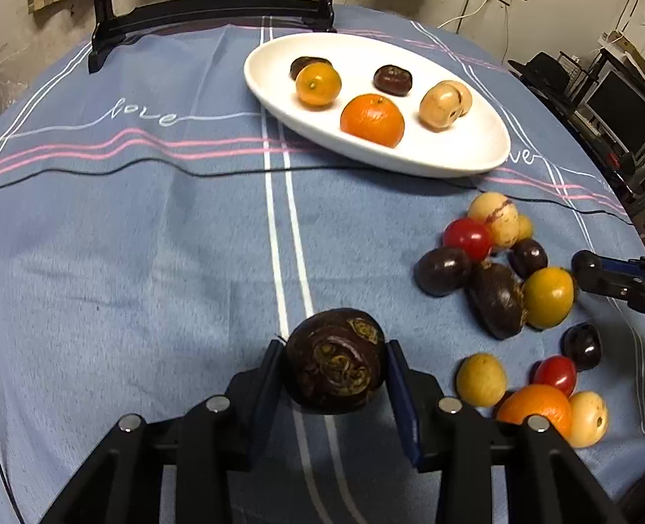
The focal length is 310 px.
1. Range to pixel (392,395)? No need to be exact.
10 cm
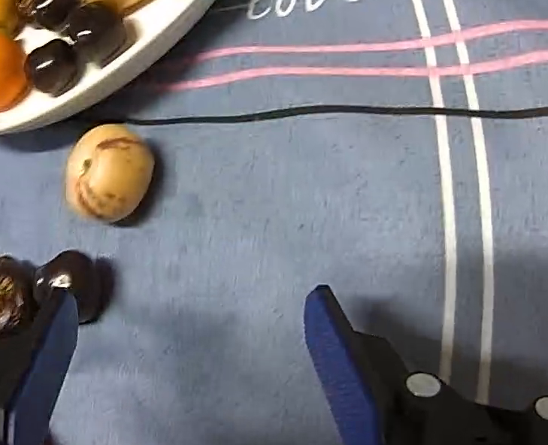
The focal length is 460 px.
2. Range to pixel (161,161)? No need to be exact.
20 cm
